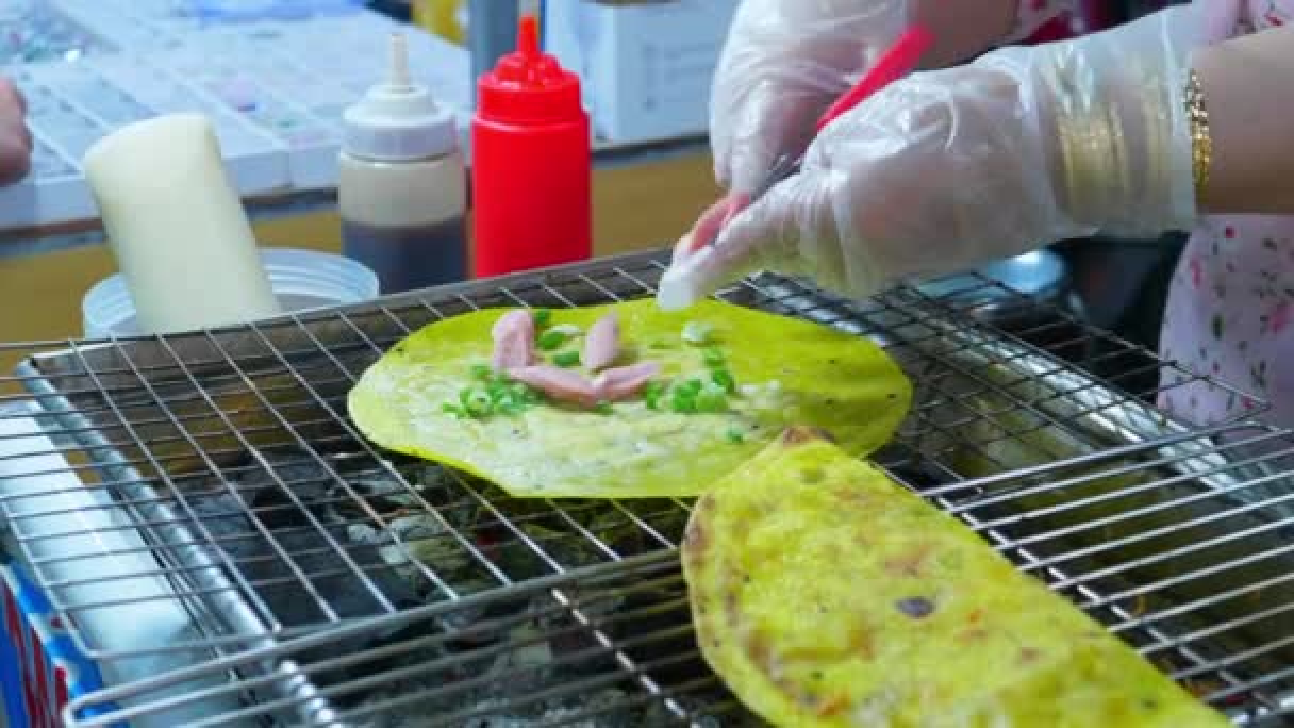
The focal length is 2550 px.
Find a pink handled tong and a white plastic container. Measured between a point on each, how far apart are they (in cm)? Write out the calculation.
Pink handled tong: at (854, 96), depth ≈ 114.1 cm
White plastic container: at (286, 286), depth ≈ 126.9 cm
Offset in the image plane ≈ 28.5 cm
Depth offset = 126.9 - 114.1 = 12.8 cm
Distance = √(offset in the image plane² + depth offset²) = √(28.5² + 12.8²) = 31.2 cm
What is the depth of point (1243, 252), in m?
1.209
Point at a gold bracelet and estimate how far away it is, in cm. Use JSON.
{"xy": [1199, 133], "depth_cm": 102.5}
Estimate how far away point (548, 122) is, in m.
1.238
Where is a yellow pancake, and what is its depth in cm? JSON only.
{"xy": [635, 428], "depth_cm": 108.3}
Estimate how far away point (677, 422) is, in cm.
108.8
